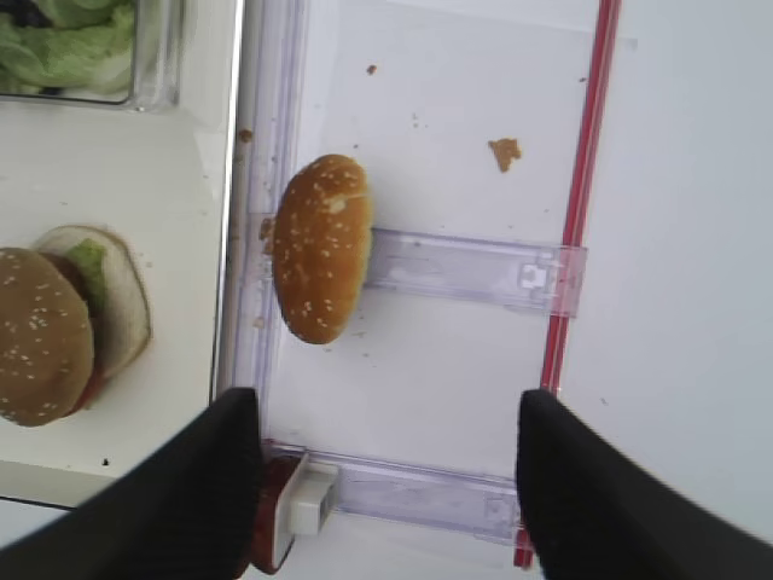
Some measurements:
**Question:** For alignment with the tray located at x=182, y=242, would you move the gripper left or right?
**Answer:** left

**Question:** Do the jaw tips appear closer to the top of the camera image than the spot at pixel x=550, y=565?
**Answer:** yes

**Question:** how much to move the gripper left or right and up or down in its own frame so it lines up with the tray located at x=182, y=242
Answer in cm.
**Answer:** 11.8 left, 3.6 down

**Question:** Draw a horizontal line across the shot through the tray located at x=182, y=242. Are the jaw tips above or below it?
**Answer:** below

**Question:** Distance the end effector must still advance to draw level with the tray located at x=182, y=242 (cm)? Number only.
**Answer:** 22.6

